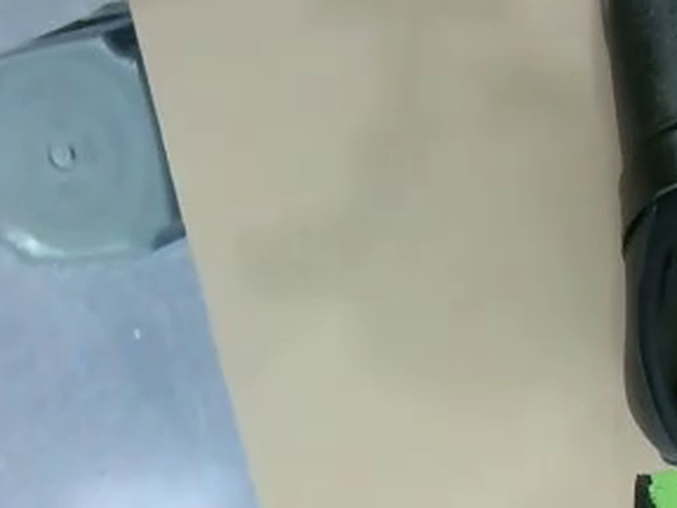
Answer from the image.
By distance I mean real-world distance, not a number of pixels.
- Quick check: how far is point [577, 389] from point [222, 5]?
- Roughly 25.1cm.
- Say which is nearer to the lens: point [527, 3] or point [570, 480].
- Point [527, 3].
- Work out how far point [1, 429] is from the camera's viewpoint.
- Roughly 168.5cm.
- Let me know the depth of point [452, 163].
- Roughly 38.7cm.
- At what distance from the camera does point [577, 389] appear?
- Roughly 41.0cm.
